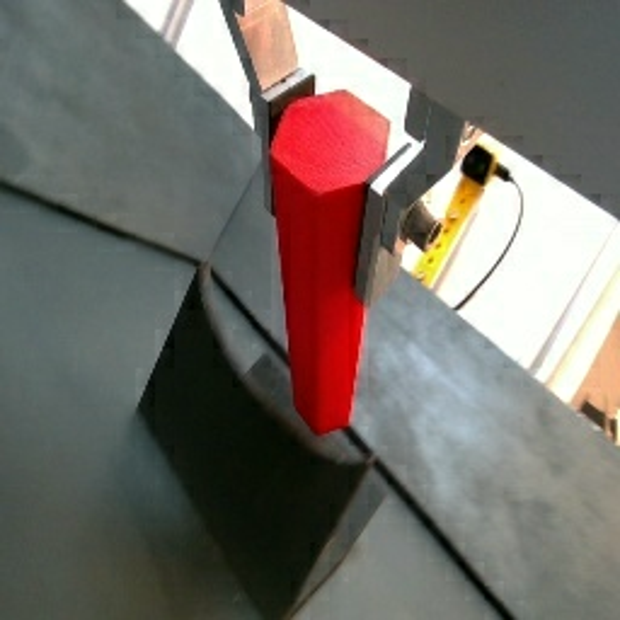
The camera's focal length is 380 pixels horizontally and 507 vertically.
depth of pixel (369,565)
Tell me briefly.
Answer: Somewhere near 24.7 cm.
How far from pixel (146,456) is pixel (570,379)? Tell me briefly.
Answer: roughly 52.1 cm
What's the extra depth of pixel (570,379) beyond pixel (146,456)? Tell me briefly.
Answer: Around 29.4 cm deeper.
Which is closest to the camera between pixel (468,417) and pixel (199,488)? Tell me briefly.
Answer: Closer: pixel (199,488)
Distance of pixel (524,458) relative to pixel (468,417)? Tell me briefly.
Answer: Around 5.9 cm.
camera to pixel (524,458) distance pls
Tell me briefly.
Answer: Estimated at 38.1 cm.
